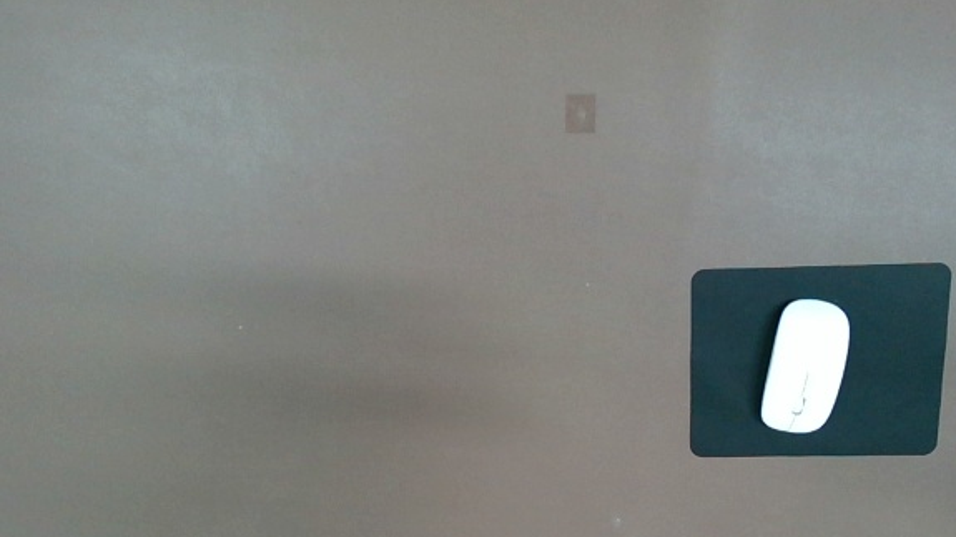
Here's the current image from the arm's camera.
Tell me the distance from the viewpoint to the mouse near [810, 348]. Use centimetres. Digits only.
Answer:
51.2
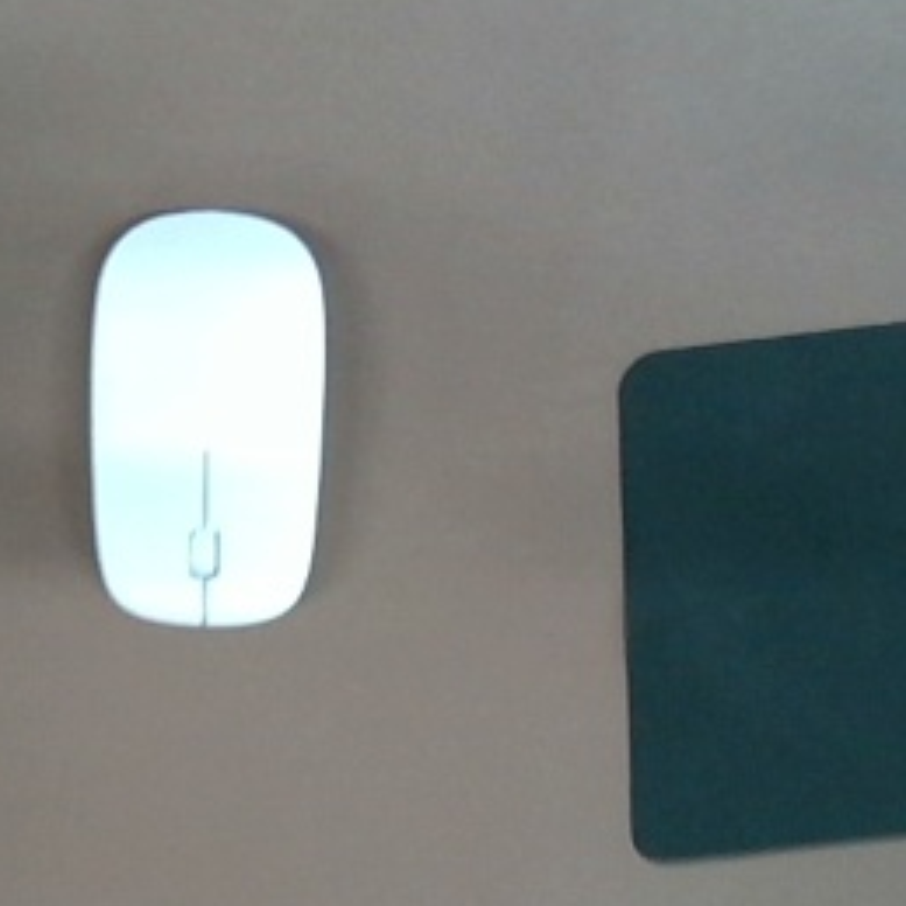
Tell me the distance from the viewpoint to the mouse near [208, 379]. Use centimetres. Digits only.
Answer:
34.7
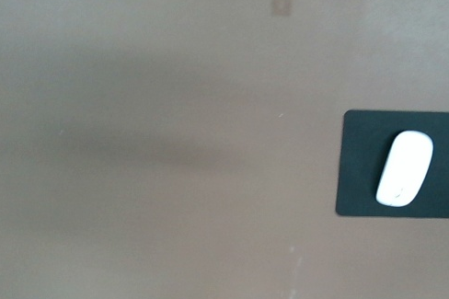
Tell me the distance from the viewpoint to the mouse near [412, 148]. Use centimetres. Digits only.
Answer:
48.3
